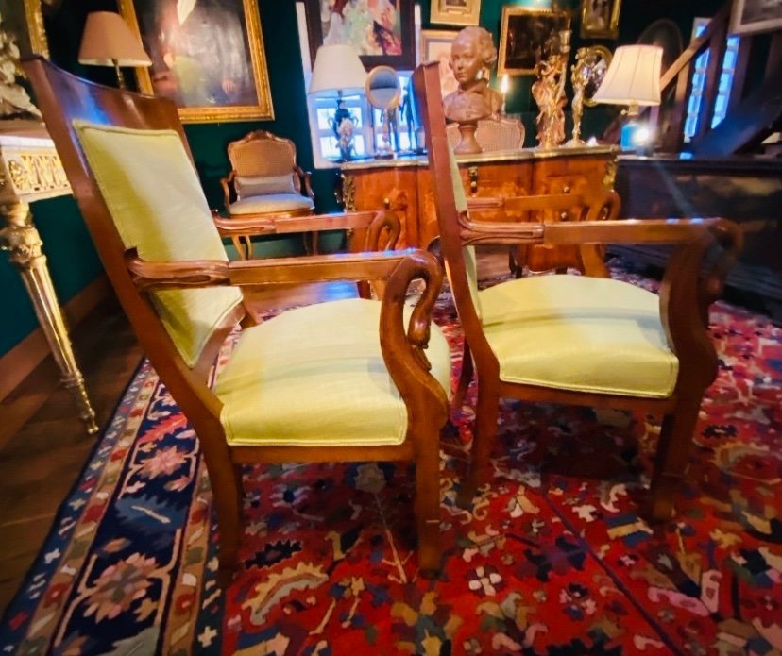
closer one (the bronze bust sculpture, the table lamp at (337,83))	the bronze bust sculpture
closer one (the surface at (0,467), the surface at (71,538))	the surface at (71,538)
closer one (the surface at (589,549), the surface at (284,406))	the surface at (284,406)
